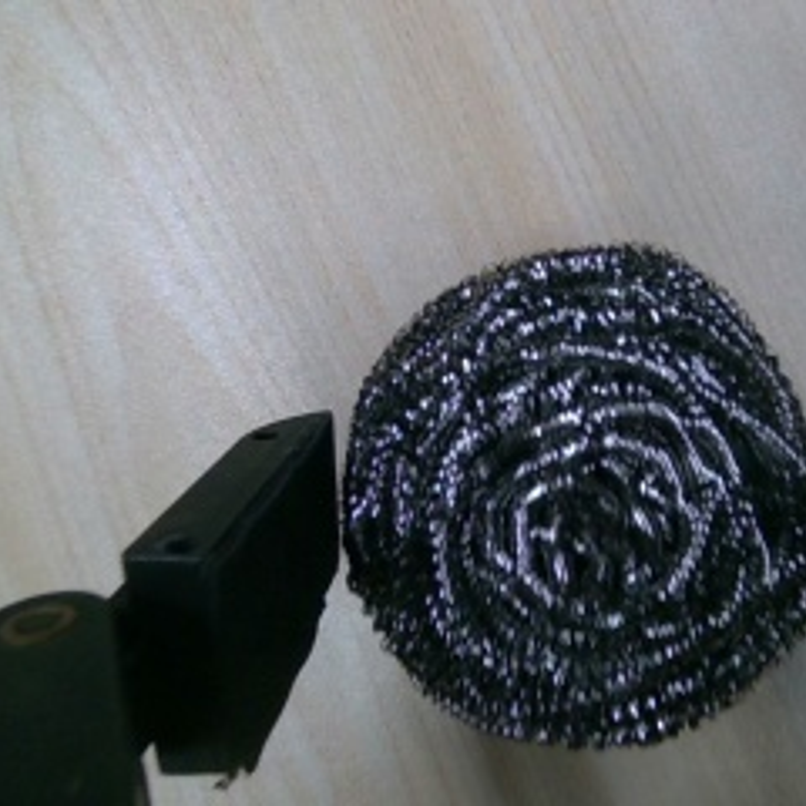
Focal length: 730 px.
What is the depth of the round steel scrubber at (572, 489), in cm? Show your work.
True size: about 5.6 cm
Edge pixels: (452, 289), (708, 715)
Apparent size = sqrt((708 - 452)^2 + (715 - 289)^2) = 497 px
Distance = focal length * true size / apparent size = 730 * 5.6 / 497 = 8.2 cm
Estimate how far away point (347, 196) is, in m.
0.117
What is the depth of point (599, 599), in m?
0.078
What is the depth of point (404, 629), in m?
0.084
